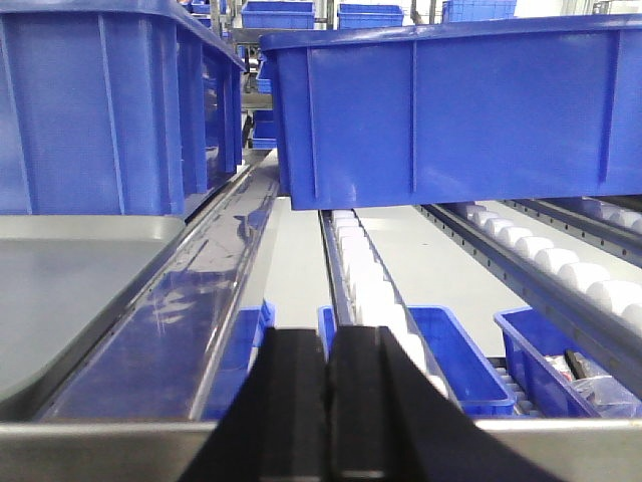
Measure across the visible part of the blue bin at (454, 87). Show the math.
Real size ~ 16.9 cm
Endpoints: (451, 24), (460, 201)
Size in pixels = sqrt((460 - 451)**2 + (201 - 24)**2) = 177 px
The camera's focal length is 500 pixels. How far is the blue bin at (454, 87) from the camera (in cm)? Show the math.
Distance from the camera = focal length * real size / size in pixels = 500 * 16.9 / 177 = 47.7 cm
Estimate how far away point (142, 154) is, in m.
0.362
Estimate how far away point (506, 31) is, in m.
0.458
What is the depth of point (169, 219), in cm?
36.7
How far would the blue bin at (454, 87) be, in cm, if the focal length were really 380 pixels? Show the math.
Distance from the camera = focal length * real size / size in pixels = 380 * 16.9 / 177 = 36.3 cm
